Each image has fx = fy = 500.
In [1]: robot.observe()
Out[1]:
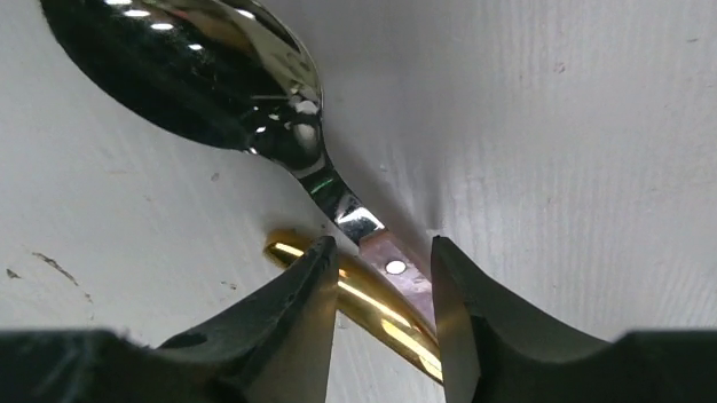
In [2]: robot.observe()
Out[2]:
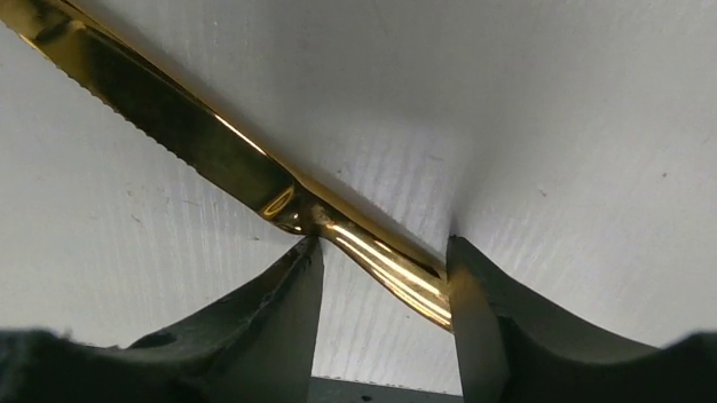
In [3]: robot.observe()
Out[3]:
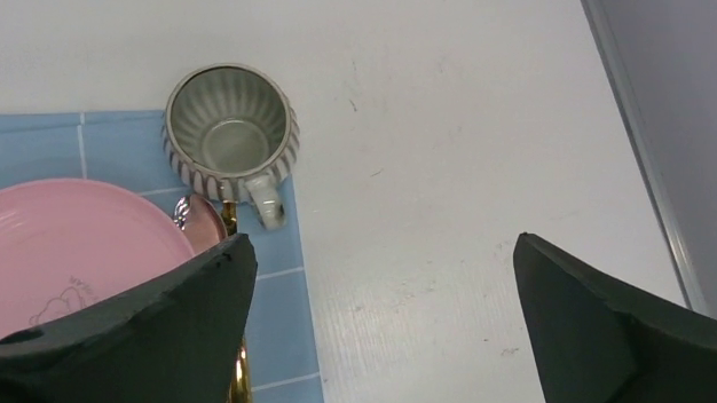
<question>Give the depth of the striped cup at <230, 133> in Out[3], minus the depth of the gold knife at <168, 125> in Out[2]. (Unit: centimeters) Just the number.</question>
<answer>29.3</answer>
